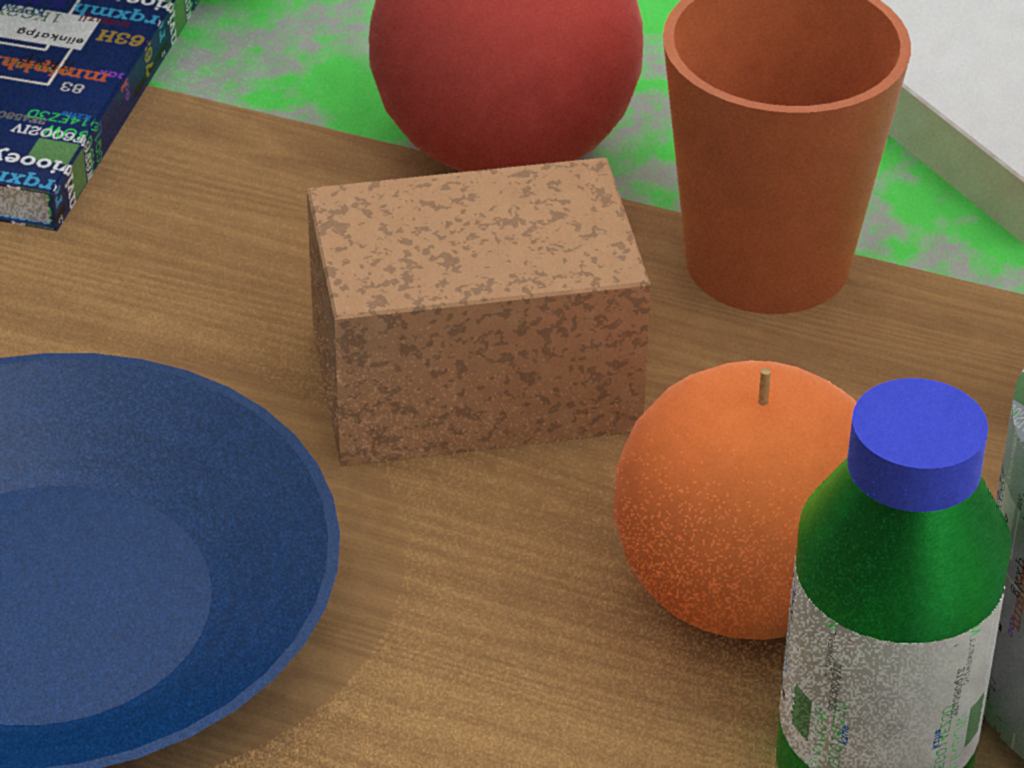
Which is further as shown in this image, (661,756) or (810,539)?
(661,756)

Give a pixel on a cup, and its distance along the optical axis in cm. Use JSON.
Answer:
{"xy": [779, 162], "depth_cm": 79.9}

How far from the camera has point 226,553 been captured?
0.759 m

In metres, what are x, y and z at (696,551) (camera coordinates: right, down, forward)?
(0.045, 0.041, 0.708)

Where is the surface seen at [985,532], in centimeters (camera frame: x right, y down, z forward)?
(10.6, 3.3, 65.1)

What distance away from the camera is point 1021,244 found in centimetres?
87.3

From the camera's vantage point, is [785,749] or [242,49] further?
[242,49]

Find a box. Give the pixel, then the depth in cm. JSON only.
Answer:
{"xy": [477, 310], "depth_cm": 76.6}

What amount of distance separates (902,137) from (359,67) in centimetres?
17.6

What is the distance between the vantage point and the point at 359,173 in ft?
2.934

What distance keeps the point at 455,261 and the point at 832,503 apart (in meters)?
0.161

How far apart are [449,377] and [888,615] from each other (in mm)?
173

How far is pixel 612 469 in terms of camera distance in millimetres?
794

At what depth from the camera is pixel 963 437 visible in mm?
640

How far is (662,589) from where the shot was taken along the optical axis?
72.3 centimetres

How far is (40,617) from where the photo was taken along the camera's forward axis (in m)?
0.744

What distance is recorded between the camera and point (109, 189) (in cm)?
88.7

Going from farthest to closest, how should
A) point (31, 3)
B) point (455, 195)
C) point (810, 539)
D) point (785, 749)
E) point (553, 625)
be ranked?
point (31, 3)
point (455, 195)
point (553, 625)
point (785, 749)
point (810, 539)

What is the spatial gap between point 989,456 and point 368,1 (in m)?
0.287
